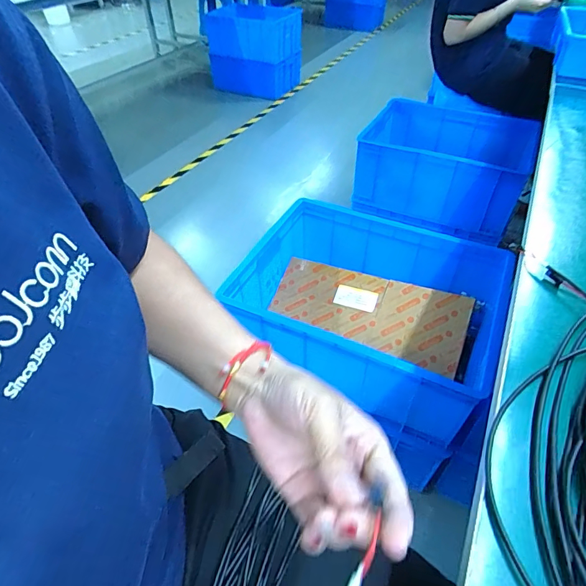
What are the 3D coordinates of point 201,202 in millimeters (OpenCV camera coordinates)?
(-475, -471, 2099)

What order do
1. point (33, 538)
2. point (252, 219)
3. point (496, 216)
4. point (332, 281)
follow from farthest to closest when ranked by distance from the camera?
1. point (252, 219)
2. point (496, 216)
3. point (332, 281)
4. point (33, 538)

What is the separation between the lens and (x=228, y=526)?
37.4 centimetres

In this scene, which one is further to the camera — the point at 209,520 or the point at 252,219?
the point at 252,219

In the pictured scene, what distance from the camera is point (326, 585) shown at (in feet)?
1.124

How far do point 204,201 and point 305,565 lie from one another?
1.950 m

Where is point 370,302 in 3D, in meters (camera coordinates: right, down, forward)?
(0.184, 0.021, 0.956)

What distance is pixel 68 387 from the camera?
0.167 meters

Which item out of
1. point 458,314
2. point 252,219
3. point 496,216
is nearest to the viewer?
point 458,314

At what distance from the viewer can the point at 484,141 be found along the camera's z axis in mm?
1417

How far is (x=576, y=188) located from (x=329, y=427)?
517 millimetres

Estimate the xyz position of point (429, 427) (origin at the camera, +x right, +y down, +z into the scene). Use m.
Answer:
(0.265, 0.261, 0.782)

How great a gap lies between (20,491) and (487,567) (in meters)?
0.258

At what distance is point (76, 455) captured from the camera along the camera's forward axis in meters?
0.163

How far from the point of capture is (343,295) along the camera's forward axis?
3.199 feet

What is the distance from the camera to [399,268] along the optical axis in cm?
102.9

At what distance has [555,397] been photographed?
0.326m

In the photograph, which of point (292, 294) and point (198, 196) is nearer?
point (292, 294)

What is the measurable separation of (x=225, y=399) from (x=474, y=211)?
122.4cm

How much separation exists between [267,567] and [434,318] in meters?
0.671

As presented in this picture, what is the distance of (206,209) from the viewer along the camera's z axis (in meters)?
2.083

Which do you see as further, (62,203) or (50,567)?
(62,203)

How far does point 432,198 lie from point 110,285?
128.7cm
